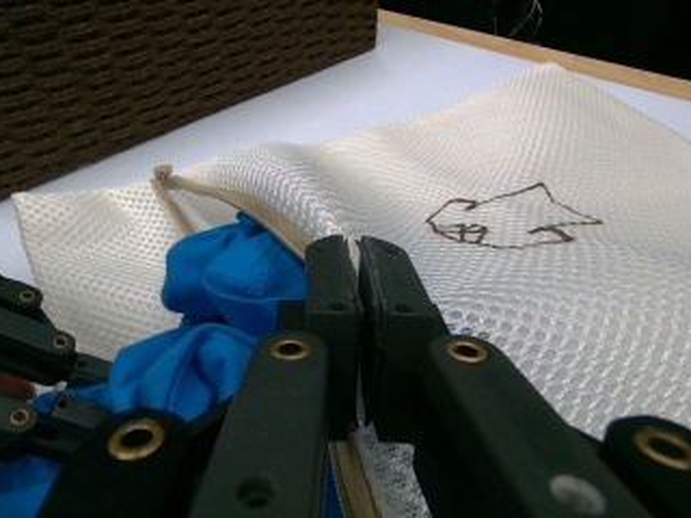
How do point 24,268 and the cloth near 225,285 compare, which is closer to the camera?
The cloth near 225,285 is the nearer one.

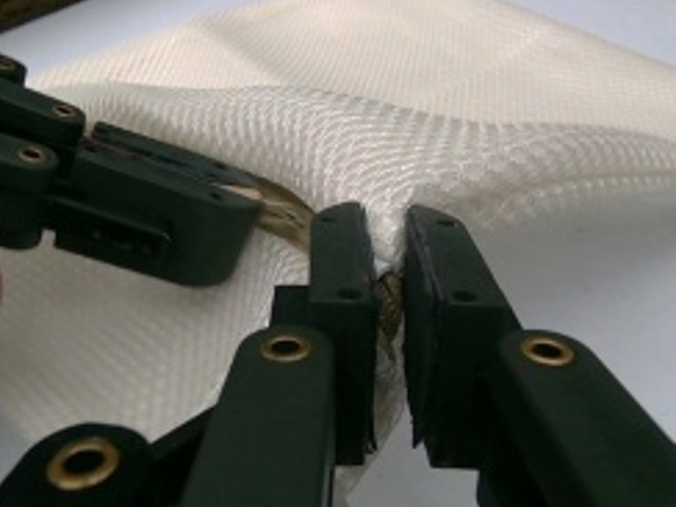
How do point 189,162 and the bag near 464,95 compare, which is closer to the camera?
Point 189,162 is the nearer one.

